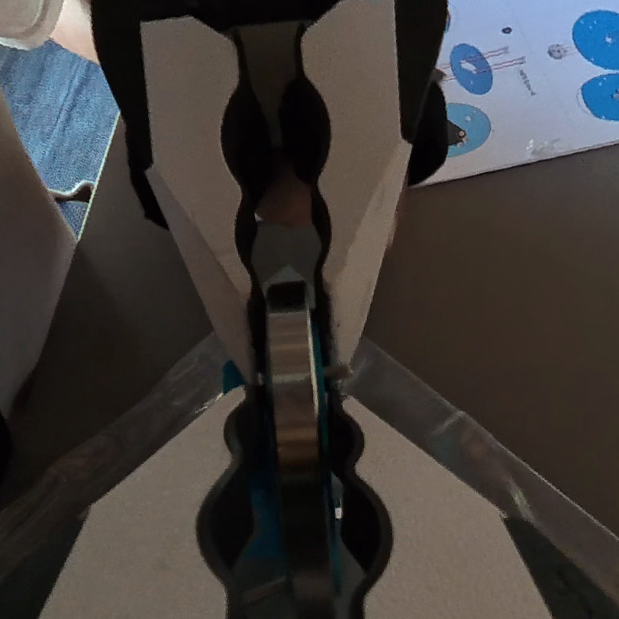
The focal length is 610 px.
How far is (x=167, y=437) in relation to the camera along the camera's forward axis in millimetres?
237

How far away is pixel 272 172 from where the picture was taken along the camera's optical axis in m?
0.224

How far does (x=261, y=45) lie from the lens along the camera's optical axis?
0.212 metres

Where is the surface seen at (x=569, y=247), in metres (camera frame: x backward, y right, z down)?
(-0.270, 0.108, -0.021)

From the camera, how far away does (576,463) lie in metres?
0.205

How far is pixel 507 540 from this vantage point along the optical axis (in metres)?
0.085

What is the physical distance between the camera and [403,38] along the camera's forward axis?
0.180 m

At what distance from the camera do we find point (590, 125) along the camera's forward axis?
1.038 feet

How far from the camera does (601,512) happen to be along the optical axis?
192 millimetres

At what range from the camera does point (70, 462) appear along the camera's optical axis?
0.235 metres
